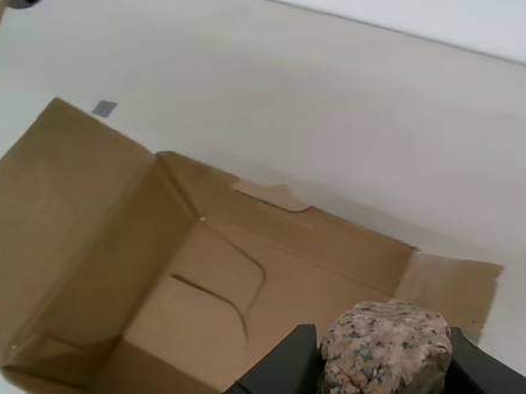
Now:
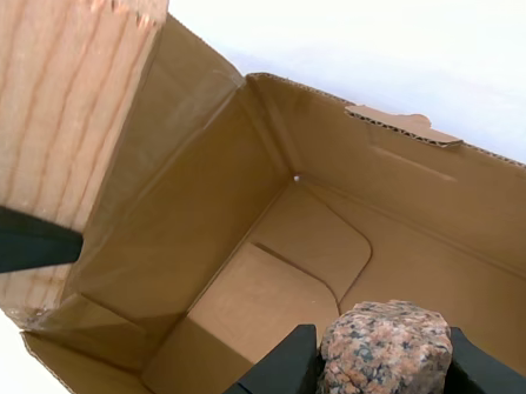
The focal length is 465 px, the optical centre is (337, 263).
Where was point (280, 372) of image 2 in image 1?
on the gripper
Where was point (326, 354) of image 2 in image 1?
on the gripper
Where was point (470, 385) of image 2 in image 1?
on the gripper
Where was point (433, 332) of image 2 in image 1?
on the gripper
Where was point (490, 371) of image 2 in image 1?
on the gripper
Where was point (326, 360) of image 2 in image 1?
on the gripper
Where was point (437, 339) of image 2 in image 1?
on the gripper
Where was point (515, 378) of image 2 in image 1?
on the gripper
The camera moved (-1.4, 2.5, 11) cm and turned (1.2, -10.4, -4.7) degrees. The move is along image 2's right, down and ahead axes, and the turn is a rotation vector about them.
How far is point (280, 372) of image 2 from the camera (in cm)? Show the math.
Same point in image 1: it moves with the camera, so can't triangulate
Estimated depth ≈ 8.1 cm
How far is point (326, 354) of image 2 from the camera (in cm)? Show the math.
Same point in image 1: it moves with the camera, so can't triangulate
Estimated depth ≈ 9.1 cm
